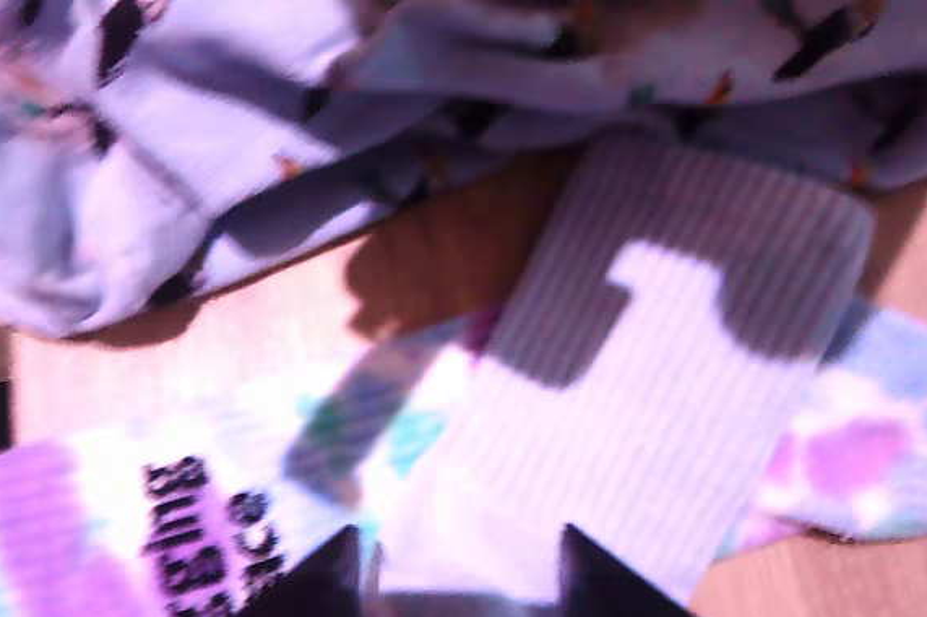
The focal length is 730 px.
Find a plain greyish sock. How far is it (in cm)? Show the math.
Location: (666, 328)
Opposite edges: (469, 395), (724, 531)
Size in the image = √((724 - 469)² + (531 - 395)²) = 289 px
Actual size ≈ 6.6 cm
Depth = focal length · actual size / size in the image = 730 · 6.6 / 289 = 16.7 cm
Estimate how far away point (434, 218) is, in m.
0.189
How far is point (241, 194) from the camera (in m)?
0.158
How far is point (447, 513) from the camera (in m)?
0.173
